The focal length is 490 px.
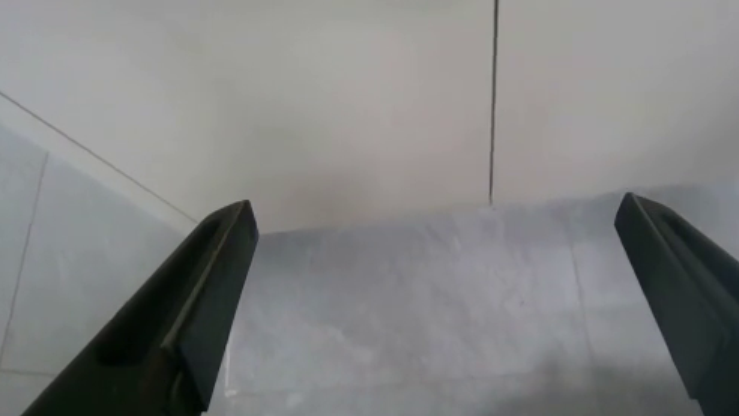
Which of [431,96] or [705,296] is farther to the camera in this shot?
[431,96]

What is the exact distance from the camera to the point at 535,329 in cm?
72.3

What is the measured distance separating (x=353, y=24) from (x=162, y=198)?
1.206 ft

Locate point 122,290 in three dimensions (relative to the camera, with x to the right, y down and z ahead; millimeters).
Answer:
(-290, 98, 593)

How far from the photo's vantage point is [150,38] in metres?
0.377

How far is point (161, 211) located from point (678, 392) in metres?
0.752

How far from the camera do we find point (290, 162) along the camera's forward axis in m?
0.530

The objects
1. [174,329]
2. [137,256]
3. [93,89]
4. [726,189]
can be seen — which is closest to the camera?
[174,329]

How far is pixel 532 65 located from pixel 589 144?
16.0cm

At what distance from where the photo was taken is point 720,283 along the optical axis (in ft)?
0.309

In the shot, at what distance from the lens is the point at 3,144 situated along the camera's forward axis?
1.546 ft

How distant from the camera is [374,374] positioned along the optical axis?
0.745 m

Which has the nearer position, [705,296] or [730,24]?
[705,296]

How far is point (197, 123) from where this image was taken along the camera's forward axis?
1.553ft

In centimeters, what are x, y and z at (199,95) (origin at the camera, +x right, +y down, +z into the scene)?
(-14.5, -9.6, 43.7)

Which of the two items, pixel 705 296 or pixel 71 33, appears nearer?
pixel 705 296

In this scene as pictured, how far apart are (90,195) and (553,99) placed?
0.497 meters

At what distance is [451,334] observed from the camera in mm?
744

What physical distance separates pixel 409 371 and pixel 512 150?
1.292 ft

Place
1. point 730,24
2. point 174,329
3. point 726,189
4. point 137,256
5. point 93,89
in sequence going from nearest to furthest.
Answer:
point 174,329 < point 730,24 < point 93,89 < point 137,256 < point 726,189

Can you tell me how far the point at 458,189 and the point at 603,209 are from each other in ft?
1.052

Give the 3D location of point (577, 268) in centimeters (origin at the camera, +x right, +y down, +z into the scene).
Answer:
(32.4, 9.3, 74.1)

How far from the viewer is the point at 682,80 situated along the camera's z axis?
0.417 m
